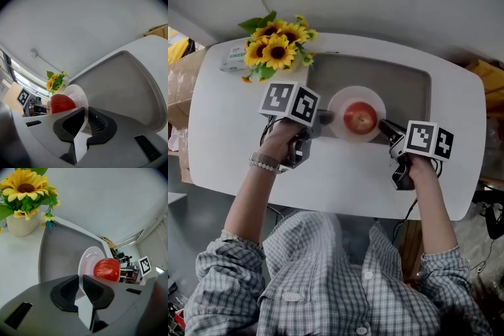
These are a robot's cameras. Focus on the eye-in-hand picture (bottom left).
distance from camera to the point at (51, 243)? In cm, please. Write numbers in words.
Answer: Thirteen centimetres.
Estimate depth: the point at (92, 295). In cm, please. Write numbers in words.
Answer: Seven centimetres.
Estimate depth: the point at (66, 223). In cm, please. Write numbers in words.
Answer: Twenty-four centimetres.
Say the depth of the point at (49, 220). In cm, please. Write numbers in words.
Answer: Nine centimetres.
